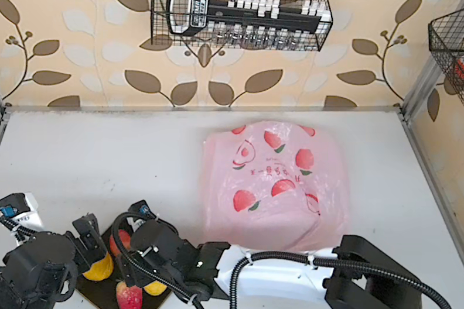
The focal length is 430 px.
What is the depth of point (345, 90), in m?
1.209
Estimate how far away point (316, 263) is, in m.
0.530
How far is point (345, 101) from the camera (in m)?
1.245
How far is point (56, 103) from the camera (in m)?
1.256
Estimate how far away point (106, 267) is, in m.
0.881
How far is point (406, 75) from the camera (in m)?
1.175
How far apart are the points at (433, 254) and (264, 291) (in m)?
0.581
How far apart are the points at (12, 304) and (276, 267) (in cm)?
32.4
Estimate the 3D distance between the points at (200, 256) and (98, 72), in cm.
67.8
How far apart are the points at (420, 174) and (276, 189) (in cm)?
40.7
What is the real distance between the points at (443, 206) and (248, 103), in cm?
56.2
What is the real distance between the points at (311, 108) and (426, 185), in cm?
36.4
